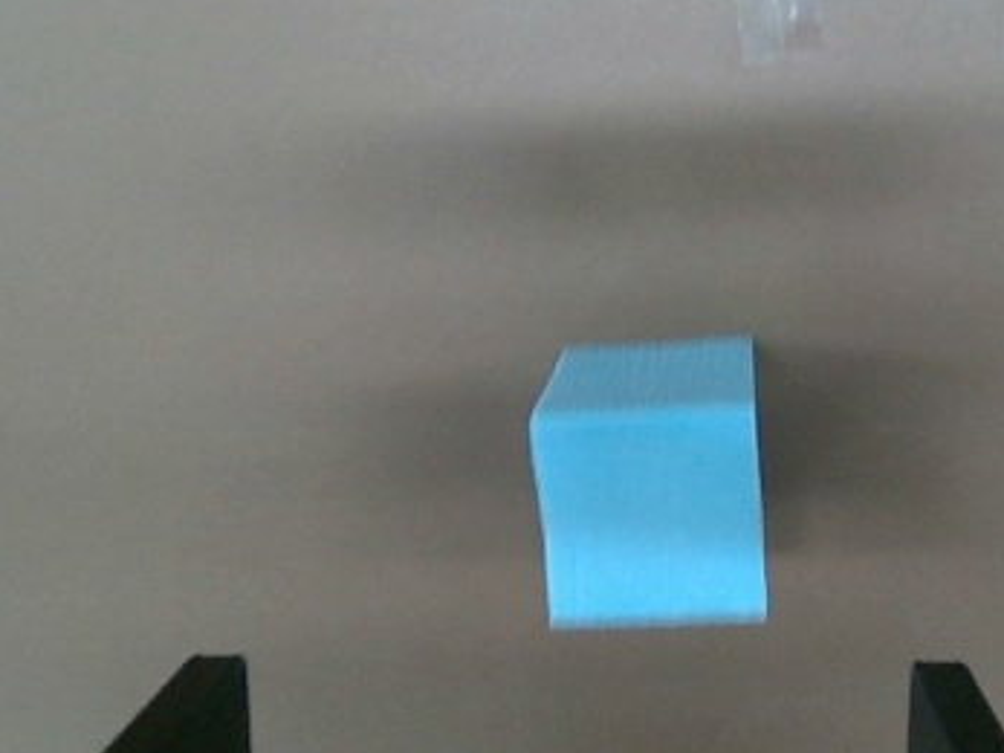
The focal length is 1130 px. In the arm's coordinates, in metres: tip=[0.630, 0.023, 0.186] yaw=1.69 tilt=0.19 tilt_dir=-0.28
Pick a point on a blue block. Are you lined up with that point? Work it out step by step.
Blue block: pixel (640, 427)
Where the gripper would land: (665, 301)
Offset right in the picture: about -0.003 m
Offset up in the picture: about -0.015 m
Picture right, in the arm's axes = (cos(yaw), sin(yaw)) = (cos(1.69), sin(1.69)) = (-0.119, 0.993)
Picture up, in the arm's axes = (-sin(yaw), cos(yaw)) = (-0.993, -0.119)
Move = offset right * picture right + offset up * picture up = -0.003 * (-0.119, 0.993) + (-0.015) * (-0.993, -0.119) = (0.015, -0.001) m
New position = tip + move = (0.630, 0.023) + (0.015, -0.001) = (0.645, 0.022) m
Length of the move = sqrt(0.015^2 + (-0.001)^2) = 0.015 m
Lined up (within 0.02 m)? 0.015 < 0.02, so yes
